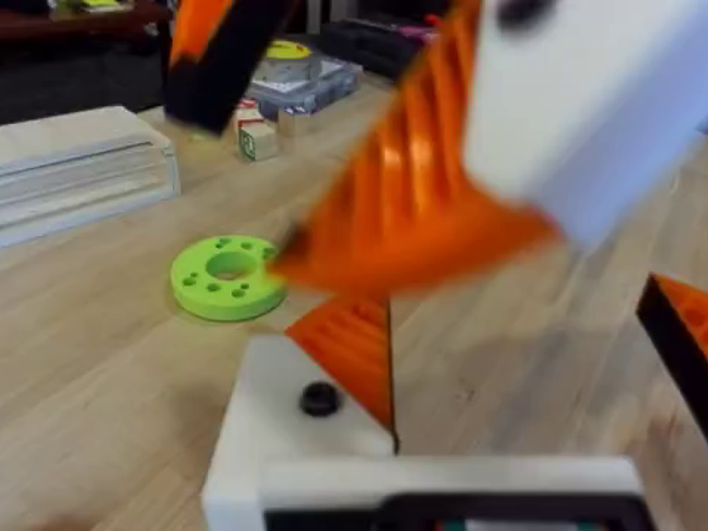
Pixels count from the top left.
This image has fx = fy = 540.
| the dark round screw at pixel [319, 398] distance to camera (inches) | 5.0 |
| the point at [219, 462] distance to camera (inches) | 4.6 |
| the point at [78, 145] distance to camera (inches) | 19.2 |
| the point at [342, 241] distance to camera (inches) | 3.7 |
| the point at [25, 273] distance to camera (inches) | 16.9 |
| the point at [379, 195] distance to camera (inches) | 3.4 |
| the point at [99, 502] depth value (inches) | 11.4 |
| estimated depth of the point at [132, 96] (inches) | 112.7 |
